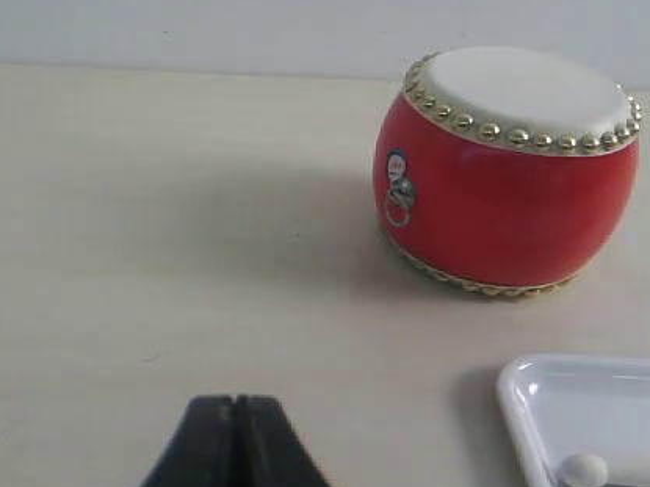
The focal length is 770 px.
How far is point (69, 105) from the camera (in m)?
0.616
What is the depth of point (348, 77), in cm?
69.5
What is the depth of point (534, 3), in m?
0.661
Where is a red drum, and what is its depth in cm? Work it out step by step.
Position in the image: (508, 174)
Endpoints: (377, 139), (626, 202)
Span in the image = √((626 - 377)² + (202 - 139)²) = 257 px
Physical span ≈ 13.4 cm
Depth = focal length × physical span / span in the image = 770 × 13.4 / 257 = 40.1 cm
